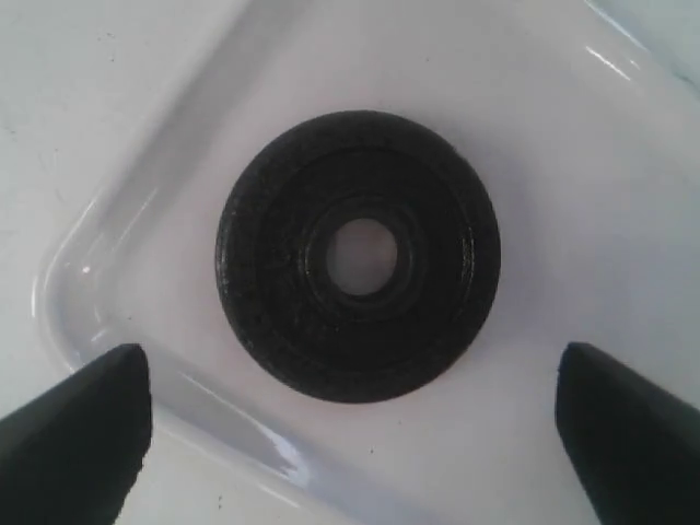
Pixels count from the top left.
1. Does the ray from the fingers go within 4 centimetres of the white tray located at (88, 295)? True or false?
false
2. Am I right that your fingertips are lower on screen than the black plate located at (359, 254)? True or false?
true
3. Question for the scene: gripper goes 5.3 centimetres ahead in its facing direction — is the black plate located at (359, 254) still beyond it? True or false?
true
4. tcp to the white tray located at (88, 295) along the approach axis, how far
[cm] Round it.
~5 centimetres
